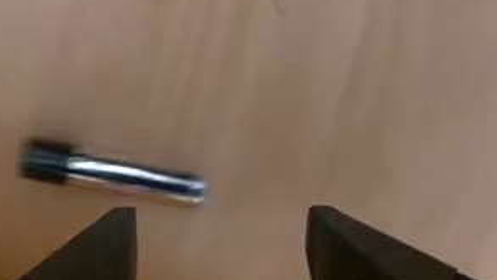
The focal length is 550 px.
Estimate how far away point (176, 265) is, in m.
0.14
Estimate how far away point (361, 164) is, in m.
0.14
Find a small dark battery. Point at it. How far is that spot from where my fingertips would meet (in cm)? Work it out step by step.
Where the fingertips would meet: at (232, 234), depth: about 11.0 cm
Small dark battery: at (54, 164), depth: about 13.0 cm
Ahead = object depth - fingertip depth = 13.0 - 11.0 = 2.0 cm
Right of the fingertips: about -4.0 cm
Down from the fingertips: about -1.3 cm
Distance = sqrt(ahead^2 + right^2 + down^2) = sqrt(2.0^2 + (-4.0)^2 + (-1.3)^2) = 4.7 cm
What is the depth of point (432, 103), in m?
0.13
